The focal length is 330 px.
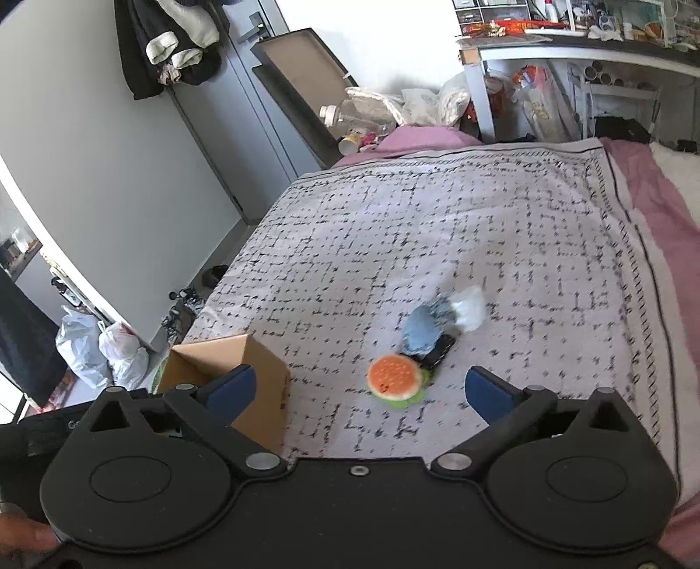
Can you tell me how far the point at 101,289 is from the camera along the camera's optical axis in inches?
41.57

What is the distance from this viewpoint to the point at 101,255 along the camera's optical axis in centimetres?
105.0

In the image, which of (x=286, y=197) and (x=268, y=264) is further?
(x=286, y=197)

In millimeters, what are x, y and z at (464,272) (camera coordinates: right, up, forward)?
(136, 21, 405)

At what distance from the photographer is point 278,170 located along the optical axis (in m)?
1.468

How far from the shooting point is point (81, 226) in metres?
0.951

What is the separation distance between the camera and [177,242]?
1.411m

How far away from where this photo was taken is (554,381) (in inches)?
10.76

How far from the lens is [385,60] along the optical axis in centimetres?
93.8

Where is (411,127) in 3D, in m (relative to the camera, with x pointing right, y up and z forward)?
(0.135, 0.419, 0.768)

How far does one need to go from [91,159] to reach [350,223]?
122.8 centimetres

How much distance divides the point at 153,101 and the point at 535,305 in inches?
67.91

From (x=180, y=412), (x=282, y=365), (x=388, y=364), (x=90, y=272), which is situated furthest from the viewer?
(x=90, y=272)

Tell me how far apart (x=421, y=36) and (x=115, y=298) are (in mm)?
1552

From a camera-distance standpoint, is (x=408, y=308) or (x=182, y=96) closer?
(x=408, y=308)

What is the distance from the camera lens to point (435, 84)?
0.952 meters

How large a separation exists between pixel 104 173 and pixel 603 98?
1.931 meters

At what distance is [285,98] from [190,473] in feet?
3.146

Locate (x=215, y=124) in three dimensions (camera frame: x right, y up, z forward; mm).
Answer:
(-702, 808, 1347)

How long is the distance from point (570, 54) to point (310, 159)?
1.148 meters

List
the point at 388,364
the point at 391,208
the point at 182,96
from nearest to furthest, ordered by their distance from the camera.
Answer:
the point at 388,364
the point at 391,208
the point at 182,96

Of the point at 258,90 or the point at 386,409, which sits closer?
the point at 386,409

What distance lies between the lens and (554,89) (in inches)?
27.34
